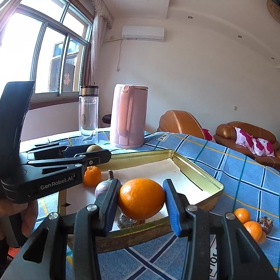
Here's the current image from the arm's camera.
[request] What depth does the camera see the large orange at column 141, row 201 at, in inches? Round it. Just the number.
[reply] 3
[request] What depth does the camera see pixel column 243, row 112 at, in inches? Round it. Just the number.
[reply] 88
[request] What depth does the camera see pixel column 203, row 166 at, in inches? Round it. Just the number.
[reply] 14
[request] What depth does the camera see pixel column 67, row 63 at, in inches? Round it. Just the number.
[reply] 62
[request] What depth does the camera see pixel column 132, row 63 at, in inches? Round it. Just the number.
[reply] 88
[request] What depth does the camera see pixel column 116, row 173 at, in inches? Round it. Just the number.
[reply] 12
